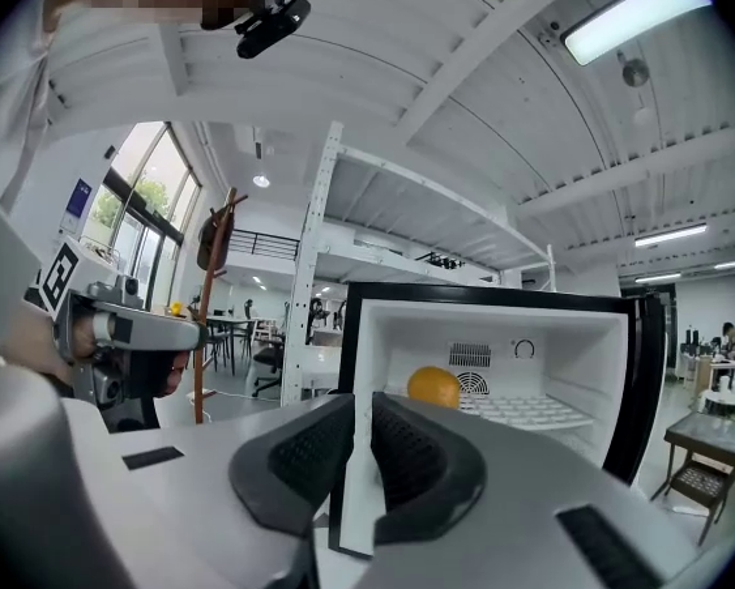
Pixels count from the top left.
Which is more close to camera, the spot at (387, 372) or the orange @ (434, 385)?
The orange @ (434, 385)
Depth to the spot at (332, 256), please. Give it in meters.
0.649 meters
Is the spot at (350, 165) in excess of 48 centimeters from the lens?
Yes
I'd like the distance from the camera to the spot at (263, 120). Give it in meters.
1.163 meters
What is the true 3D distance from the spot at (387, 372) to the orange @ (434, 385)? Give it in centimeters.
14.9 centimeters
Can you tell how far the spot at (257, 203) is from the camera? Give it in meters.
5.653 meters
